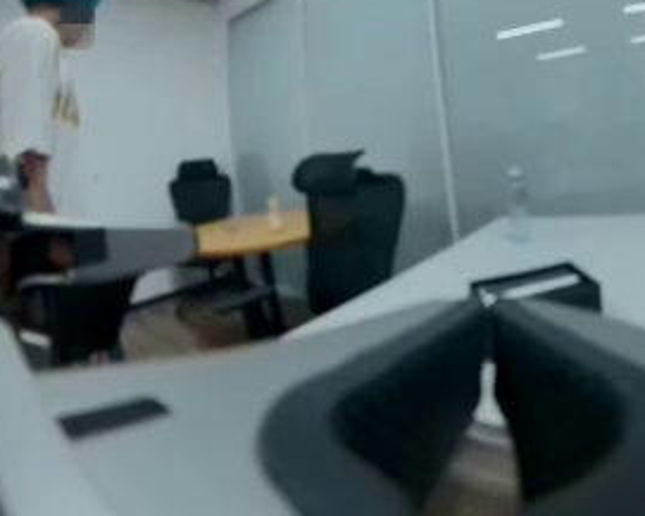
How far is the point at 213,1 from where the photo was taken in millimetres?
3243

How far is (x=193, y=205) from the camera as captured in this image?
133.15 inches

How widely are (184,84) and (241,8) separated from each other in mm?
886

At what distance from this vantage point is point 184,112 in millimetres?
3356

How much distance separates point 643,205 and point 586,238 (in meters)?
0.564

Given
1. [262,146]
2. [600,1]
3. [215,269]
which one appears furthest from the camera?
[215,269]

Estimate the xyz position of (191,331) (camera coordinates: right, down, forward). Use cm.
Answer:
(-93.4, 53.7, 283.6)

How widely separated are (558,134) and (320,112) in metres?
1.620

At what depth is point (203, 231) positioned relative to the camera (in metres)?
2.200

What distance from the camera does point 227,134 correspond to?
139.07 inches

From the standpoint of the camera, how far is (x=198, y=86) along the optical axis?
335.1 centimetres

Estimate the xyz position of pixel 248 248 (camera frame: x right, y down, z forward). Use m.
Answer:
(-0.326, -0.037, 1.738)

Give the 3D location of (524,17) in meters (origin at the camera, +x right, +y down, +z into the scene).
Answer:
(0.839, -1.056, 1.160)

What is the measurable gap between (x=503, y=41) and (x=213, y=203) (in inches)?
110.07

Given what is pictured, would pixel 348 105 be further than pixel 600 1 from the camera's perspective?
Yes

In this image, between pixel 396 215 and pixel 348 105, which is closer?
pixel 396 215

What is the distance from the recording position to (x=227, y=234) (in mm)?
2038

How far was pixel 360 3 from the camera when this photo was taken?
1.877 meters

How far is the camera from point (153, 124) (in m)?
3.274

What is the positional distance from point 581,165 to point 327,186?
3.501 ft

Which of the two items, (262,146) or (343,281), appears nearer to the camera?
(343,281)

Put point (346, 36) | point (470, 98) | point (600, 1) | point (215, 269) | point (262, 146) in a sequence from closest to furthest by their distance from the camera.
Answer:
point (600, 1), point (470, 98), point (346, 36), point (262, 146), point (215, 269)

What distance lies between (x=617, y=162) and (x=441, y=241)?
102.8 cm
